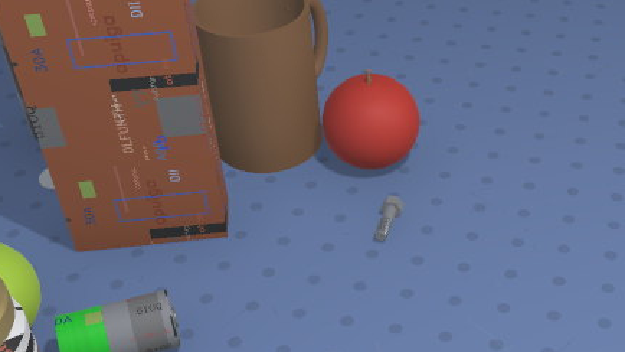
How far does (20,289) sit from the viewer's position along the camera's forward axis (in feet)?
1.711

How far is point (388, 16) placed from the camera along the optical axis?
32.17 inches

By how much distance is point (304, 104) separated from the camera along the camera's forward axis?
0.637 m

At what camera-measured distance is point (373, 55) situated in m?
0.768
